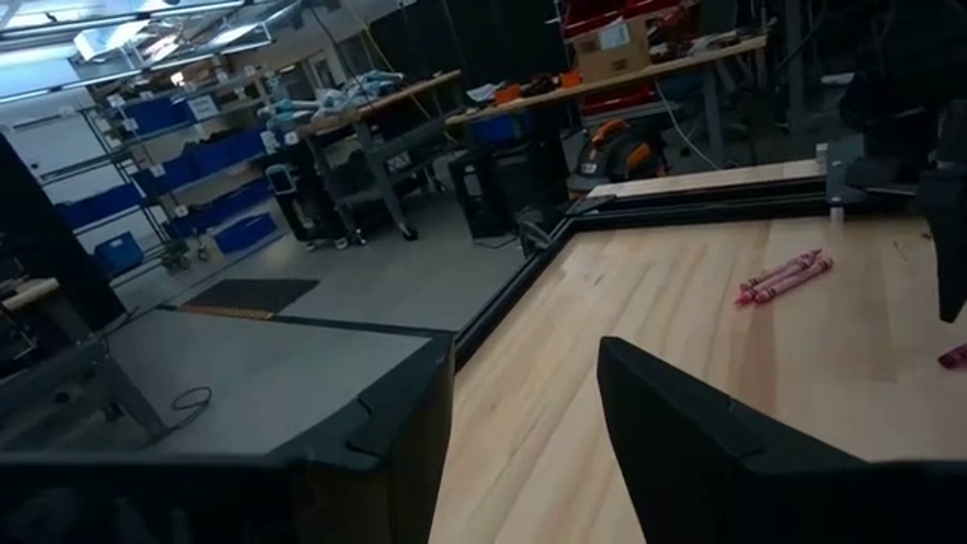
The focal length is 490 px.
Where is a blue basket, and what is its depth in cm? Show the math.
Position in the image: (250, 228)
Edge pixels: (220, 247), (271, 218)
Span in pixels = √((271 - 220)² + (247 - 218)²) = 59 px
Physical span ≈ 54.1 cm
Distance = focal length · physical span / span in pixels = 490 · 54.1 / 59 = 449.3 cm
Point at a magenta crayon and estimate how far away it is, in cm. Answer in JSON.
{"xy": [807, 256], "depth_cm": 46.2}
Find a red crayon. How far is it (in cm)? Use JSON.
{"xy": [763, 295], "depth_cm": 43.4}
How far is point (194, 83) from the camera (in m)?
4.781
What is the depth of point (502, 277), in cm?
260.9
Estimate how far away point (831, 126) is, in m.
2.664
